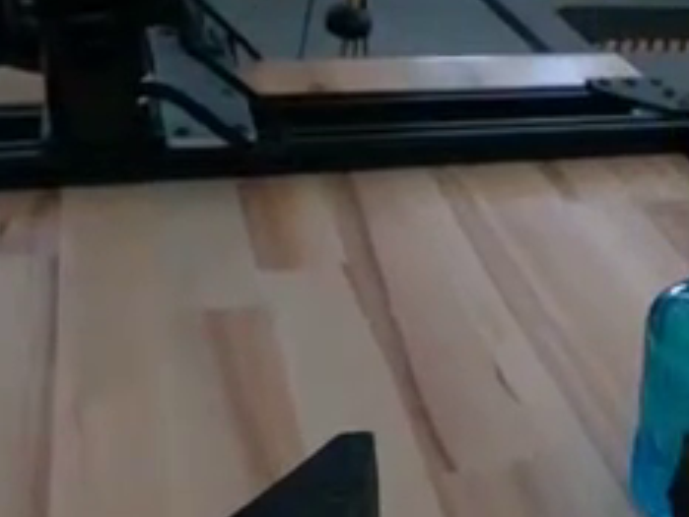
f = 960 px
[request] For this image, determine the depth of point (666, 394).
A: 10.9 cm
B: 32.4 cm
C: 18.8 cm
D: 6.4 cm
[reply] B
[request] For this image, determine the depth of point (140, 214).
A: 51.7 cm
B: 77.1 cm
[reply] A
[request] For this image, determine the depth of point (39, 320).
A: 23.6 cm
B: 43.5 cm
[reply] B
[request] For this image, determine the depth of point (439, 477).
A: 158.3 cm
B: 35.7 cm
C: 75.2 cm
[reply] B
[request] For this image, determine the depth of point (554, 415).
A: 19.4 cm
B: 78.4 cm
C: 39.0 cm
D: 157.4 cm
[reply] C
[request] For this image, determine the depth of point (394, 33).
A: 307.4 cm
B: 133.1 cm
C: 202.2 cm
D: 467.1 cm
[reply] A
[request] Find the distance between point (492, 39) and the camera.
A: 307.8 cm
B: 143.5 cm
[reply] A
